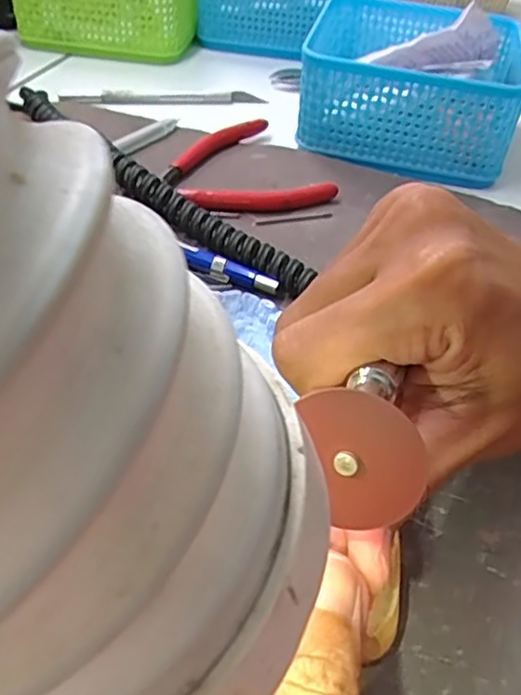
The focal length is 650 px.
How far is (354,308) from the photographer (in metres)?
0.17

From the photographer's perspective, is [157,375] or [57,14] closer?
[157,375]

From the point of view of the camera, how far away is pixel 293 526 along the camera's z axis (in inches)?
2.99

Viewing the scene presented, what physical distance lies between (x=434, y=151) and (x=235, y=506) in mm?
344

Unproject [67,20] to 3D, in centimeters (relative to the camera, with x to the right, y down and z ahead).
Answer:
(-14.1, -24.1, 47.4)

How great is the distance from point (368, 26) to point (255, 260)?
25.1 cm

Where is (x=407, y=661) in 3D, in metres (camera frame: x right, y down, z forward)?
(0.042, 0.088, 0.185)

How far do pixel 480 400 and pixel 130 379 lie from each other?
0.463 ft

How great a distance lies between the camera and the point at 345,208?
35.4 centimetres

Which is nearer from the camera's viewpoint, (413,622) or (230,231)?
(413,622)

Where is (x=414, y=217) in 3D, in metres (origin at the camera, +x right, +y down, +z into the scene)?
(0.042, -0.035, 0.173)

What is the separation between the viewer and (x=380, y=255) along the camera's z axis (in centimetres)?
17.7

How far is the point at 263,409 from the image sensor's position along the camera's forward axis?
0.08 metres

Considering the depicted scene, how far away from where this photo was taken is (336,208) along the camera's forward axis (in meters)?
0.35

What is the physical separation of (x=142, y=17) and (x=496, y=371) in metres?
0.41

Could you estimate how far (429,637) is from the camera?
7.49 inches

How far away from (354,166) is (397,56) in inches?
3.12

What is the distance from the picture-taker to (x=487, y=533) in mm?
214

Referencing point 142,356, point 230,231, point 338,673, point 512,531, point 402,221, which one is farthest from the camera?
point 230,231

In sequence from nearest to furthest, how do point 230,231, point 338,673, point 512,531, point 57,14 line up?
point 338,673 → point 512,531 → point 230,231 → point 57,14

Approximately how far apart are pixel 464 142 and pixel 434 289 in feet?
0.79

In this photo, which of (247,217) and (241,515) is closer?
(241,515)

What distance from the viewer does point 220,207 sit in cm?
34.1
